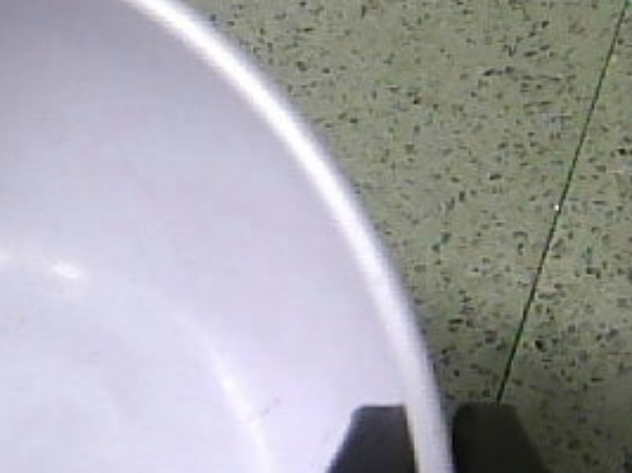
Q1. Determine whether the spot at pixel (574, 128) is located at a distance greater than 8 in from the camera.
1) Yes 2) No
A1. 1

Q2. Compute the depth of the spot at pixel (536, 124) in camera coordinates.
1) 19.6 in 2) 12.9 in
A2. 2

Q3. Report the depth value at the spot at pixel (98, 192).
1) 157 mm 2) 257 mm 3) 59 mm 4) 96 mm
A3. 1

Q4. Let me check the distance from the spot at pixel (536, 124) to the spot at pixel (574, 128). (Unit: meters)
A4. 0.011 m.

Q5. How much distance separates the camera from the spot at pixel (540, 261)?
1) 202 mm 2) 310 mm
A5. 2

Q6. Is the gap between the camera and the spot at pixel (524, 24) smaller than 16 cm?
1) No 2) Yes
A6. 1

